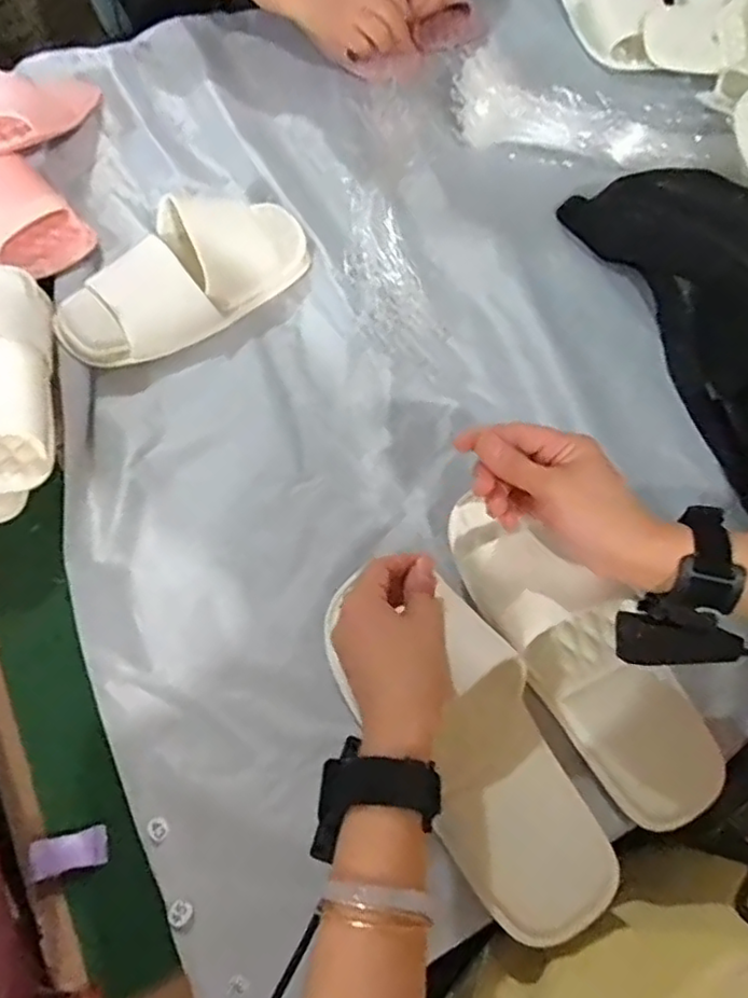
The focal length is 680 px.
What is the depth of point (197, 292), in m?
0.57
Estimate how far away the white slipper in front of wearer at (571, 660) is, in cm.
46.0
